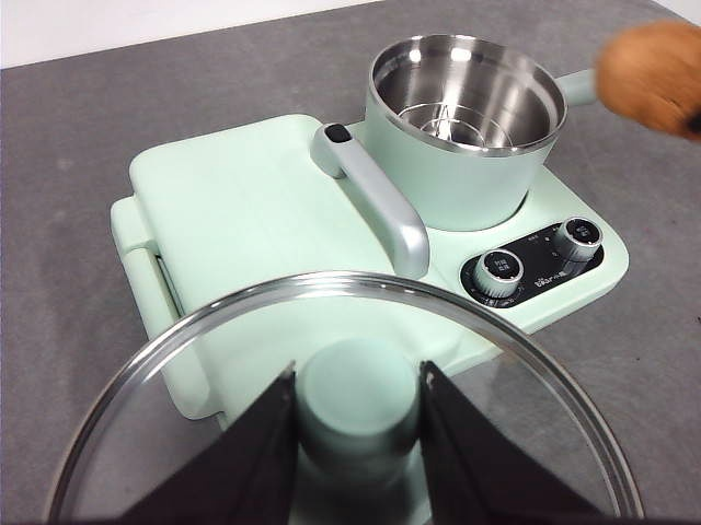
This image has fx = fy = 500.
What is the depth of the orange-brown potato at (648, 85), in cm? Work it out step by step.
Physical size ≈ 6.7 cm
Opposite edges: (648, 24), (648, 127)
Size in pixels = 127 - 24 = 103 px
Distance from the camera = focal length * physical size / size in pixels = 500 * 6.7 / 103 = 32.5 cm
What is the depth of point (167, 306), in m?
0.326
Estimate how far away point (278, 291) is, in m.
0.189
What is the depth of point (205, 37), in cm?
66.7
